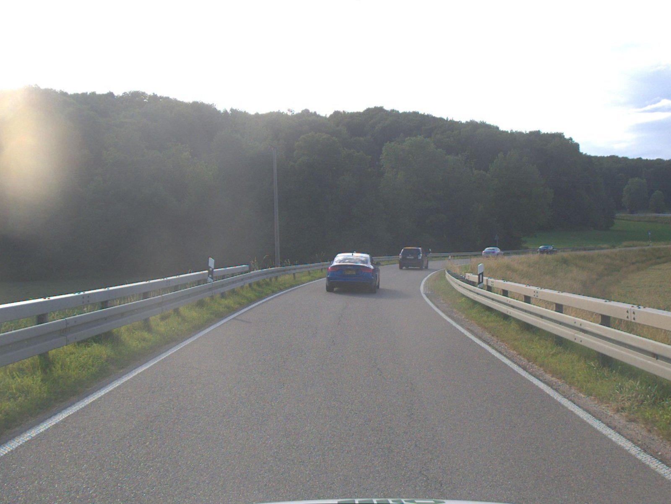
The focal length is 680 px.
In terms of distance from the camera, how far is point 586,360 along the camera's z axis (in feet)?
30.5

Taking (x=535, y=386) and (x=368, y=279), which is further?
(x=368, y=279)

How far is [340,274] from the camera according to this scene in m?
23.0

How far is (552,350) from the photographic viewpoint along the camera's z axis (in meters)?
10.4

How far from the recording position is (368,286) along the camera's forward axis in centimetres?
2316

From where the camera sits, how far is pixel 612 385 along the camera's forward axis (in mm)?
7644

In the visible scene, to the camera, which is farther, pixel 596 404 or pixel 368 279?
pixel 368 279

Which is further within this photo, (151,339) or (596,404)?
(151,339)

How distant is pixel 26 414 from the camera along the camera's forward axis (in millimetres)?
6762

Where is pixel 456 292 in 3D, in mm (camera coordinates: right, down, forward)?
(4280, 1359, 23805)

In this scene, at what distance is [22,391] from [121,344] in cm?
276

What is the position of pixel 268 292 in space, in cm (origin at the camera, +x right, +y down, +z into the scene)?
(-224, 128, 2256)

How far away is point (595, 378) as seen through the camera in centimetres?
823

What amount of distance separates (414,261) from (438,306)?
28.9 m

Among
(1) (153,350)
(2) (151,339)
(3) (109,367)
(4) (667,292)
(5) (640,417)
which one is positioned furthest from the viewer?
(4) (667,292)

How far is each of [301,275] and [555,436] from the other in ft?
92.1

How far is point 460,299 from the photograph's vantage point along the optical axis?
2126 cm

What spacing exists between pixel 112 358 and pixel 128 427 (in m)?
3.22

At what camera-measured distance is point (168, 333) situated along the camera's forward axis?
40.2ft

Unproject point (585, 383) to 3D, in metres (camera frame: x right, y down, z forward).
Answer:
(3.01, 1.51, 8.06)

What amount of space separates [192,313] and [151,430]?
8422 millimetres

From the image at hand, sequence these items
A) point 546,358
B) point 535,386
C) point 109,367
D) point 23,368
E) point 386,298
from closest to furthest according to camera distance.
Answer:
point 23,368, point 535,386, point 109,367, point 546,358, point 386,298

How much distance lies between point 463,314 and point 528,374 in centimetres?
814
